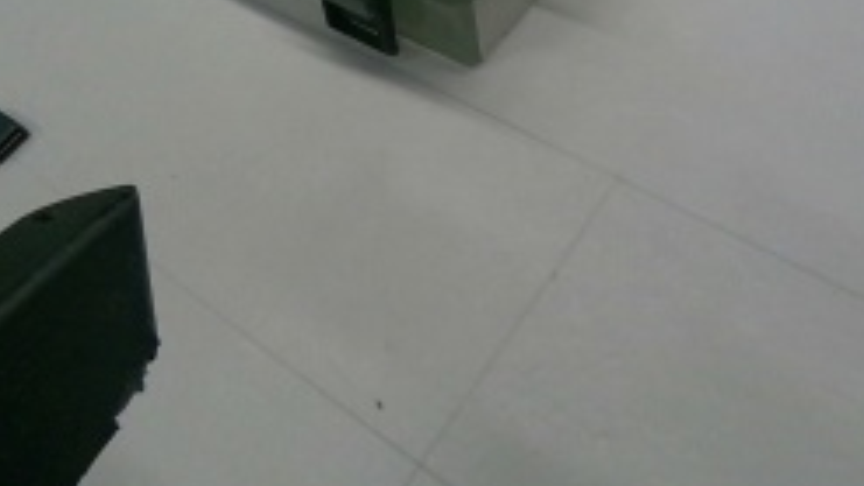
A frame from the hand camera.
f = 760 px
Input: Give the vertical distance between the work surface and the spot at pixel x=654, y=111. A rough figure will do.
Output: It's 0 mm up.
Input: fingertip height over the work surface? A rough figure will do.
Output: The drop is 88 mm.
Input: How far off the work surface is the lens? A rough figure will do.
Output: It's 188 mm up.
